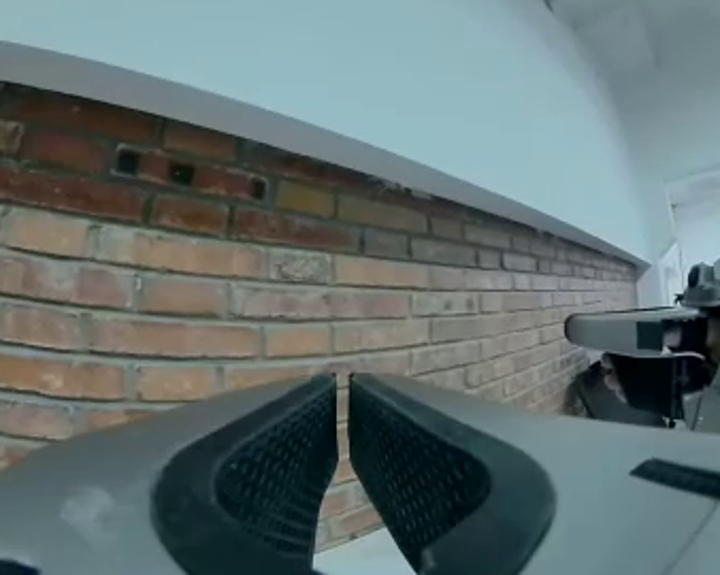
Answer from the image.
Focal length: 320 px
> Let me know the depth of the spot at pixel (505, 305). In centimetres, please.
roughly 86.1 cm
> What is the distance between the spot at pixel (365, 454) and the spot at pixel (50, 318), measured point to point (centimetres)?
roughly 41.5 cm
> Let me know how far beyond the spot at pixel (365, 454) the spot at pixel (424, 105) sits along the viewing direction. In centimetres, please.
roughly 38.7 cm
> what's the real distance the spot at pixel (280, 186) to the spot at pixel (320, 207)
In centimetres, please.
roughly 8.0 cm
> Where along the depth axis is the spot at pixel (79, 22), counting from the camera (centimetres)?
roughly 18.5 cm
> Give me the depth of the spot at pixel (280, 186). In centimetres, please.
roughly 48.0 cm
